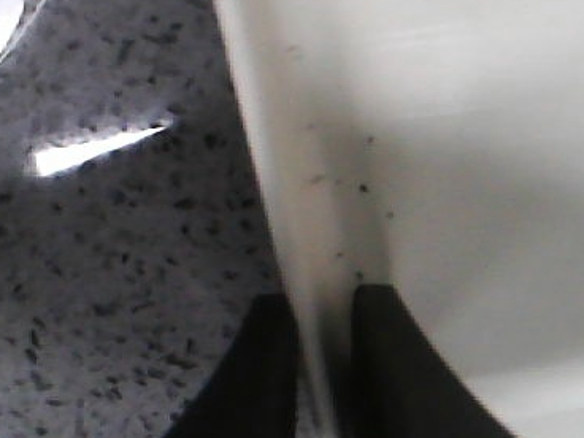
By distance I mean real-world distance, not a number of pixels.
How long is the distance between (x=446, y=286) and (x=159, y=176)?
0.152 feet

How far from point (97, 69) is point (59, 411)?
5.5 cm

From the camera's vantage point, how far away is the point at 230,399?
0.087 metres

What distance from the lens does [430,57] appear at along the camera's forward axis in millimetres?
110

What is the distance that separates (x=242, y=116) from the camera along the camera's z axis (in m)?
0.113

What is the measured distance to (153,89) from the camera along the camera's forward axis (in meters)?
0.112

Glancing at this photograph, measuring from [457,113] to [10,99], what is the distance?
0.064m

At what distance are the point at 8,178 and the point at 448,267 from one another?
2.62 inches

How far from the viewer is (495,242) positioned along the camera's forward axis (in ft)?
0.387

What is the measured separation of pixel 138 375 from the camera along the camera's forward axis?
0.126m

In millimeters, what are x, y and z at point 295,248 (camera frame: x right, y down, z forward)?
(1, 4, 119)

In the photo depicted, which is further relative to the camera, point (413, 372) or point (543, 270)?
point (543, 270)

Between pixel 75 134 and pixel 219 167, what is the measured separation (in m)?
0.021

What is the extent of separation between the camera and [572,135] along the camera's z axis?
11.3 cm

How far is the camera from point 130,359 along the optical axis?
0.125 m

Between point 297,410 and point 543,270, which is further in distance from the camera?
point 543,270

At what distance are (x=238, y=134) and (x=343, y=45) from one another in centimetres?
2.0

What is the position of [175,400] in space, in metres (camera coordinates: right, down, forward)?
(-0.018, 0.028, 0.128)

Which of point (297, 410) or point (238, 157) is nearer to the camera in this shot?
point (297, 410)

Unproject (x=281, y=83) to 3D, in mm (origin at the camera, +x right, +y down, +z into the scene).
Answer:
(-2, -19, 111)

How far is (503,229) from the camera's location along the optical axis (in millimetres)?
117
